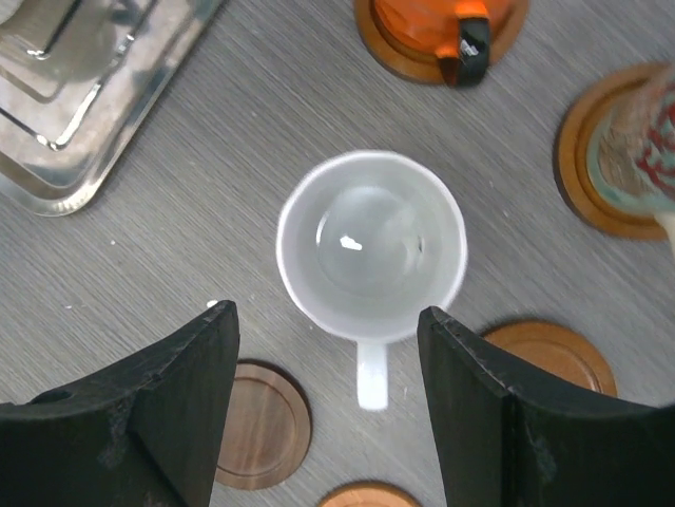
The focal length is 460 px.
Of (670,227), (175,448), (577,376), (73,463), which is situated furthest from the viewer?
(577,376)

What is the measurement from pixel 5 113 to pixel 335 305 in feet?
0.90

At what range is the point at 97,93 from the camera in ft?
1.01

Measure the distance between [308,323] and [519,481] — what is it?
9.72 inches

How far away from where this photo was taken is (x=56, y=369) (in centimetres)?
32.1

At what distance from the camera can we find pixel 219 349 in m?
0.12

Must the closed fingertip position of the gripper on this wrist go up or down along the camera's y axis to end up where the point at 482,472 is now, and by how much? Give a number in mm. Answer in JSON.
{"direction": "down", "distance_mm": 21}

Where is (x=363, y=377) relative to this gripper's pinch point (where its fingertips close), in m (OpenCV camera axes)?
(0.016, 0.040, 0.069)

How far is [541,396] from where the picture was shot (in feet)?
0.24

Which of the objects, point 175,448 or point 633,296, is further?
point 633,296

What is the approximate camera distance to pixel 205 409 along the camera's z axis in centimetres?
11.1

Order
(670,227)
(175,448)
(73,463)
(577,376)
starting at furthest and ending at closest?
1. (577,376)
2. (670,227)
3. (175,448)
4. (73,463)

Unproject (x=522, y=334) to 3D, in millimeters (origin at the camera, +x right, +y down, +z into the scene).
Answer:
(120, 52, 294)

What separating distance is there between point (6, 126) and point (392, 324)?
0.30 meters

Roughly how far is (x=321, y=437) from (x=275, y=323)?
85mm

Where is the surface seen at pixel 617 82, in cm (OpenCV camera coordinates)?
(17.4, -10.6, 28.2)

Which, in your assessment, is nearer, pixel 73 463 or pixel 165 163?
pixel 73 463

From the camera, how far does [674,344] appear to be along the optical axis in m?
0.30

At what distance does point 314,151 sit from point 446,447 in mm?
229

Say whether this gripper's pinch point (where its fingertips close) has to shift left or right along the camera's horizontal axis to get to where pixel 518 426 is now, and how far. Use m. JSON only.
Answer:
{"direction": "right", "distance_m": 0.031}

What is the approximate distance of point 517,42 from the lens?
29.4 cm

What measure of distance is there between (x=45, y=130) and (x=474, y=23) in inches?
11.17

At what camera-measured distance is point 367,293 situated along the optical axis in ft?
0.97

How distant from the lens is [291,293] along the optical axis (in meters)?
0.21

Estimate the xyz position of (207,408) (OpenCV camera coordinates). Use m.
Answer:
(-0.032, 0.039, 0.113)

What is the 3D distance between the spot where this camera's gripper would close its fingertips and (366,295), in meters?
0.15
